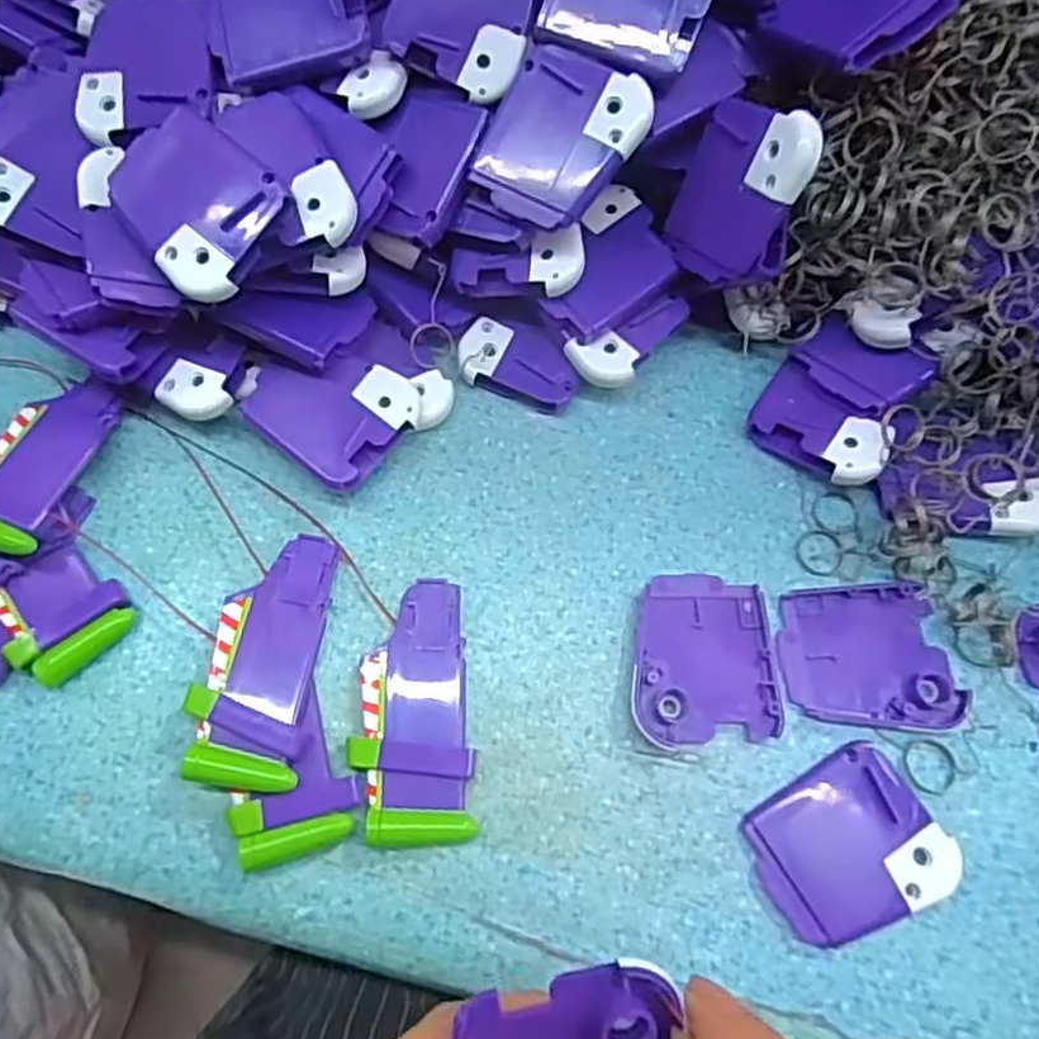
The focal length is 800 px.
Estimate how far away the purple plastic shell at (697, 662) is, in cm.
29.8
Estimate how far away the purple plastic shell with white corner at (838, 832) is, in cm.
27.3
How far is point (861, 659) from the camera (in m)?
0.294
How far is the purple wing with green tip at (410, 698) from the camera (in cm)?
29.1
